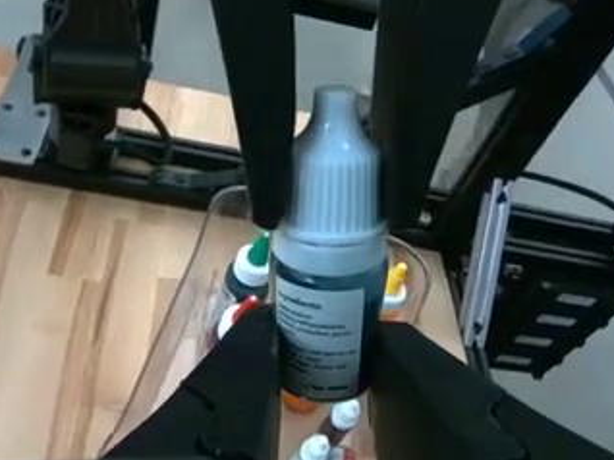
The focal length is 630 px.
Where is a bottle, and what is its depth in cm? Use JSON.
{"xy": [331, 244], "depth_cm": 8.5}
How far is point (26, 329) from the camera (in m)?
0.460
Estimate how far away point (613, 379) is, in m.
1.726
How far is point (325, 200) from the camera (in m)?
0.084
